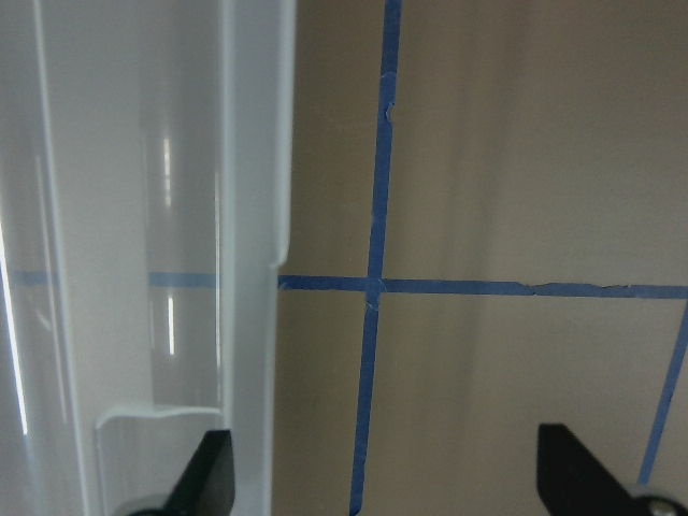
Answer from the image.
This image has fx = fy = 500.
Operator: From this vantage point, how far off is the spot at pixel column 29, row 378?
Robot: 34.3cm
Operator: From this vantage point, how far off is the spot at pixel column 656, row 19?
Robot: 30.8cm
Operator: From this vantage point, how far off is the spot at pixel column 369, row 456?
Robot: 38.5cm
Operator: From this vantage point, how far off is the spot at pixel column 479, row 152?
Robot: 32.3cm
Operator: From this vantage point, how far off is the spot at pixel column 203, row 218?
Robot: 32.1cm
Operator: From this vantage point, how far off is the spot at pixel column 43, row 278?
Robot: 32.4cm
